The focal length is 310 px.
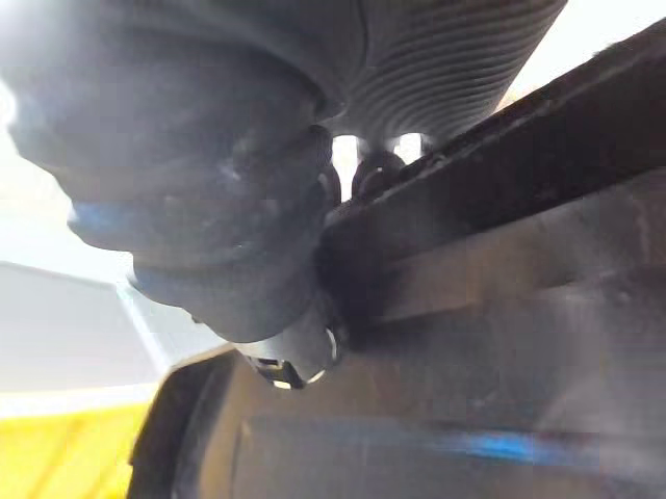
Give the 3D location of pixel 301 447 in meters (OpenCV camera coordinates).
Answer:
(-0.008, 0.068, 0.114)

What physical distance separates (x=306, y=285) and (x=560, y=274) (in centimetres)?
6.5

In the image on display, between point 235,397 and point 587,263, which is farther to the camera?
point 235,397

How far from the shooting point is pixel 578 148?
77 mm

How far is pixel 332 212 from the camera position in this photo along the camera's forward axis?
10.3cm

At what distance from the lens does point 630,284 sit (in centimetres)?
7.2

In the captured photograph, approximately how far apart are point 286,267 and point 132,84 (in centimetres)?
3.8

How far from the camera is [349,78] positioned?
6.5 centimetres

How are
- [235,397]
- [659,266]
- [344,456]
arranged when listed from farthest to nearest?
[235,397] → [344,456] → [659,266]

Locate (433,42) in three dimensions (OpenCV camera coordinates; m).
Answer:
(0.030, -0.060, 0.086)

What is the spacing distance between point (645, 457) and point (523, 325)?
1.35 inches

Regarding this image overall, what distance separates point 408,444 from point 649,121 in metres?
0.101

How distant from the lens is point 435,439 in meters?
0.088

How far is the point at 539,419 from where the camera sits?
77 millimetres

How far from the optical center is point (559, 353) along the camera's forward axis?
7.8 cm

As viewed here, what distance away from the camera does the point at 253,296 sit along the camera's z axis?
0.207ft

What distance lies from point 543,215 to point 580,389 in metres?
0.043

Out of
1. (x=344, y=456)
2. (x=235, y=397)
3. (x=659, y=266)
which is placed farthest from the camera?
(x=235, y=397)

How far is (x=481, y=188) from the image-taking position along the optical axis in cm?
8.6

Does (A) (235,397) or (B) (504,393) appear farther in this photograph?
(A) (235,397)

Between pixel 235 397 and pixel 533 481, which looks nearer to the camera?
pixel 533 481

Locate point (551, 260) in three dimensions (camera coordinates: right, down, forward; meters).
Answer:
(0.059, 0.000, 0.081)

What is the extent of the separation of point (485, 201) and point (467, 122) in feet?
0.163
